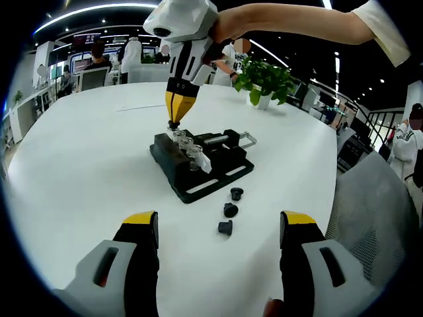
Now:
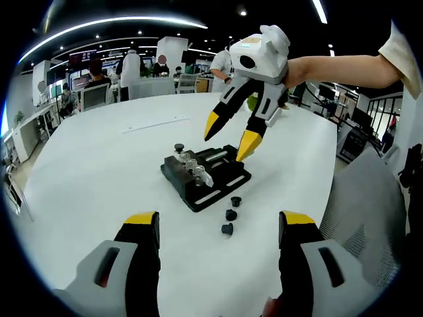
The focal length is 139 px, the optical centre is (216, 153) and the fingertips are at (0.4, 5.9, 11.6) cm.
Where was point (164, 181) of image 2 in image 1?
[152, 163]
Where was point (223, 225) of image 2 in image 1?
[220, 222]
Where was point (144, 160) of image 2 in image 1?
[134, 139]
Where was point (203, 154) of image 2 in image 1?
[201, 137]
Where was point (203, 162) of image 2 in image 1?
[200, 143]
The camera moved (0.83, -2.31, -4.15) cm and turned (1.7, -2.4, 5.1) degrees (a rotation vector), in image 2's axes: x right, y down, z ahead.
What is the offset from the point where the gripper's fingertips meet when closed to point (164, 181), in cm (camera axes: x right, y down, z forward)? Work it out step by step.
Match in image 1: (152, 163)
Lens distortion: small
With the camera's turn undone = (152, 163) rotated by (-1.7, 2.4, -5.1) degrees = (160, 172)
Parallax in y = 172 - 181 = -9 px, too small to triangulate
Depth ≈ 25.9 cm
Right of the camera ≈ -10.1 cm
Down from the camera ≈ 5.5 cm
Offset = (right, down, depth) - fingertips = (-10.1, 5.5, 25.9) - (0.4, 5.9, 11.6) = (-10.5, -0.4, 14.3) cm
Between the fingers? no
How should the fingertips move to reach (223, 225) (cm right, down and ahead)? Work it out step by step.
Match in image 1: (220, 222)
Lens distortion: small
With the camera's turn undone = (220, 222) rotated by (-1.7, 2.4, -5.1) degrees = (232, 227)
Parallax in x = 232 - 223 = 9 px, too small to triangulate
Depth ≈ 18.5 cm
Right of the camera ≈ 1.0 cm
Down from the camera ≈ 10.6 cm
Offset = (right, down, depth) - fingertips = (1.0, 10.6, 18.5) - (0.4, 5.9, 11.6) = (0.6, 4.7, 6.9) cm
Between the fingers? no
